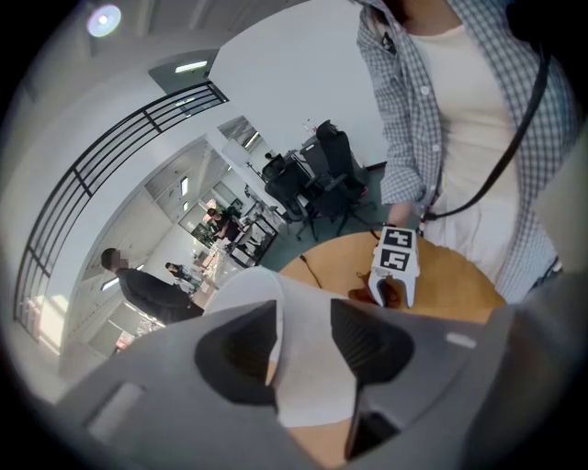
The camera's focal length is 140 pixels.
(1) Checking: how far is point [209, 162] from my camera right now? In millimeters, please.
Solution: 3185
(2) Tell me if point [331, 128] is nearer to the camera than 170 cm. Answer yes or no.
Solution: Yes.
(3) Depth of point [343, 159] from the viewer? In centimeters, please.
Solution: 121.2
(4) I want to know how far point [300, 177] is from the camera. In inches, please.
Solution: 62.5
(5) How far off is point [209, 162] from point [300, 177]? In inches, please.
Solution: 128.2
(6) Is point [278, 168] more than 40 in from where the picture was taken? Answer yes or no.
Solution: Yes.
